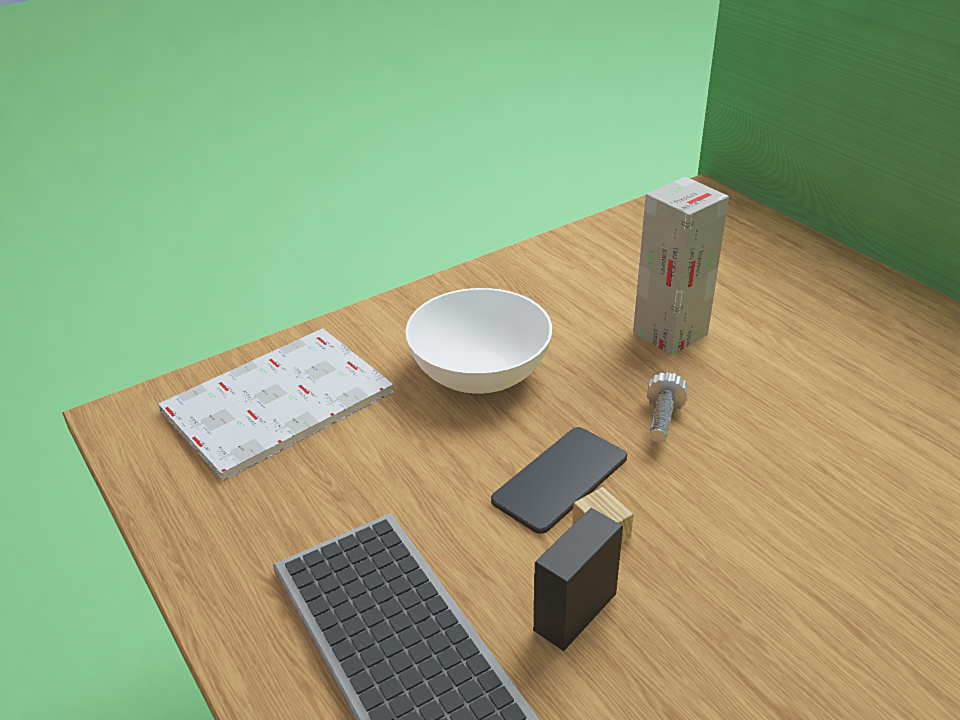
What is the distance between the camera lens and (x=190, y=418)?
110.5 cm

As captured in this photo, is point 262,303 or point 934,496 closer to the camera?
point 934,496

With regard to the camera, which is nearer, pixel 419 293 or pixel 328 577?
pixel 328 577

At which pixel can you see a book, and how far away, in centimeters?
[274, 402], 112.5 centimeters

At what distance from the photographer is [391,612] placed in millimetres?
872

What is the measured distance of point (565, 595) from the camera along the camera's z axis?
2.646ft

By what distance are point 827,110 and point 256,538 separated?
0.986 metres

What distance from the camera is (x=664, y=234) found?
44.25 inches

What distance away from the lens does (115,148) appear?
3.231m

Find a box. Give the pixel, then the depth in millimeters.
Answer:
[679,263], 1123 millimeters

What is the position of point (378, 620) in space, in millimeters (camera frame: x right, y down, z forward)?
(-93, 239, 865)

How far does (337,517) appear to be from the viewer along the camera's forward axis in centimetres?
99.2

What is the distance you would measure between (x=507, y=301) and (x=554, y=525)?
34.6 centimetres

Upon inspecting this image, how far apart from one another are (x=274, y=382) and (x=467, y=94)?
8.562 ft

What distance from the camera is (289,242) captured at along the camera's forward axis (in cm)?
269.3

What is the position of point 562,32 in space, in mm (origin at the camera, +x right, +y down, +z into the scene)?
(358, -1420, 4082)

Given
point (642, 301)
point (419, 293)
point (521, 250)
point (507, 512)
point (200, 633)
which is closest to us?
point (200, 633)

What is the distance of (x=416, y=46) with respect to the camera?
3982mm

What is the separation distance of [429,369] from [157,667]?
842mm
